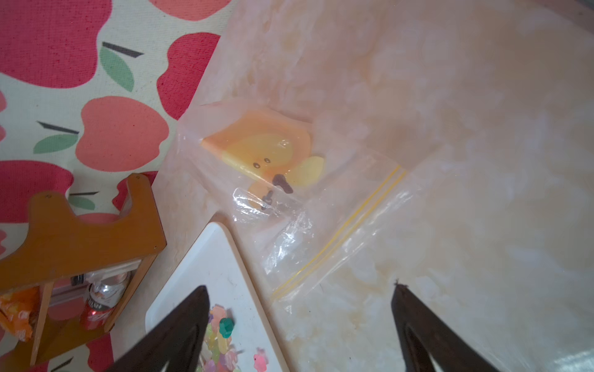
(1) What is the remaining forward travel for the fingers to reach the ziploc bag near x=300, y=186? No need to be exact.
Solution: Something like 15 centimeters.
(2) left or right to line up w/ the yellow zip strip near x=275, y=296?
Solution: Left, as far as I can tell.
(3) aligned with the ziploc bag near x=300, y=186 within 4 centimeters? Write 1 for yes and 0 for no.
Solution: 1
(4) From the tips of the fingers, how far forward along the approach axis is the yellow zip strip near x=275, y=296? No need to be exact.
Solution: Looks like 11 centimeters.
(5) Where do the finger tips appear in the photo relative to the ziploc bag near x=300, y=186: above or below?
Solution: The finger tips appear below the ziploc bag near x=300, y=186 in the photo.
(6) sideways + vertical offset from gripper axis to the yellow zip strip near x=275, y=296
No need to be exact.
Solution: Move 3 centimeters to the left and 14 centimeters down.
